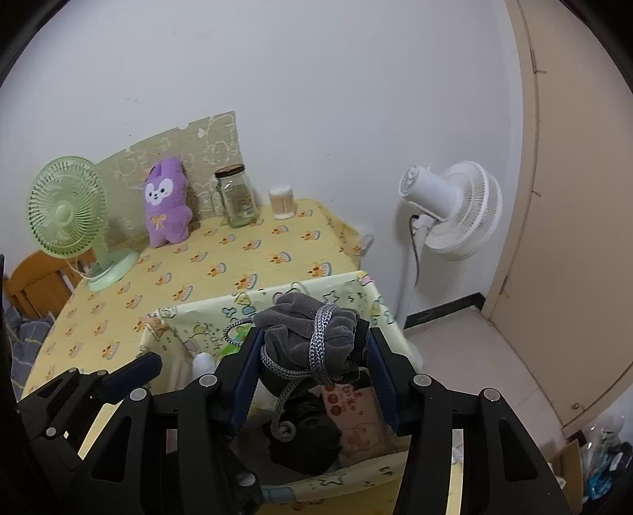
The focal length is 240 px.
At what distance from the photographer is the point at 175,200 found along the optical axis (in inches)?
19.66

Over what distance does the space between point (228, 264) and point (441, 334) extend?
3.526 feet

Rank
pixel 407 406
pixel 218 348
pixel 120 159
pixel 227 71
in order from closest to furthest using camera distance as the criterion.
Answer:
pixel 407 406, pixel 218 348, pixel 227 71, pixel 120 159

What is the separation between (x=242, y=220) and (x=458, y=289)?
40.34 inches

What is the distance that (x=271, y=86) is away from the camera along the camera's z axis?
472 millimetres

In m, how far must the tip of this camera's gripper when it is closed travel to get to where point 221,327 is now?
0.108

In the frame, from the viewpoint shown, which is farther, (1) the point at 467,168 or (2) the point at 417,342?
(2) the point at 417,342

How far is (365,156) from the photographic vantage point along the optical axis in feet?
2.041

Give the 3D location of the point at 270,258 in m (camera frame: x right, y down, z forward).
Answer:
(-0.077, -0.024, 0.421)

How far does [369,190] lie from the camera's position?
2.242 feet

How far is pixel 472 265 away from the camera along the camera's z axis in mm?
969

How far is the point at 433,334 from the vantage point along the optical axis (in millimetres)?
1081

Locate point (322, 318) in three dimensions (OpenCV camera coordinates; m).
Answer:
(0.003, 0.021, 0.111)

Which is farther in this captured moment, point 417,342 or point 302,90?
point 417,342

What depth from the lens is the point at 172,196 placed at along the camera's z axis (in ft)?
1.619

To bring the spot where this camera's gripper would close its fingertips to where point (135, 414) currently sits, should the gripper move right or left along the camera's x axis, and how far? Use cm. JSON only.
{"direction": "left", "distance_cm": 5.9}

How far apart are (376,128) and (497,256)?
34.37 inches

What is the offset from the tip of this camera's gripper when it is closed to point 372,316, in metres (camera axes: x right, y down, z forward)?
(0.042, -0.004, 0.045)

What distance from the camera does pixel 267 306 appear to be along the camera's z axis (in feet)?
0.646

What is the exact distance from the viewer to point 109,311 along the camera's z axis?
1.127 ft

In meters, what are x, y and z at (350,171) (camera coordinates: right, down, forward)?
(0.101, -0.281, 0.642)

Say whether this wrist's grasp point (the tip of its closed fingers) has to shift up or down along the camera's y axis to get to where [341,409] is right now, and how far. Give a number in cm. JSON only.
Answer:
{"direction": "down", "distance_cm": 7.1}

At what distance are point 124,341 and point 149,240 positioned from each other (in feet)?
1.293

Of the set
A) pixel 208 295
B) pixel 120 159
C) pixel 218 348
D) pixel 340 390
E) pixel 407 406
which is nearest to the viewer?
pixel 407 406

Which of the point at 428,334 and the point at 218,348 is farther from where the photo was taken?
the point at 428,334

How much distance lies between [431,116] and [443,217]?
13.02 inches

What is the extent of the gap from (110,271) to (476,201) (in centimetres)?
88.9
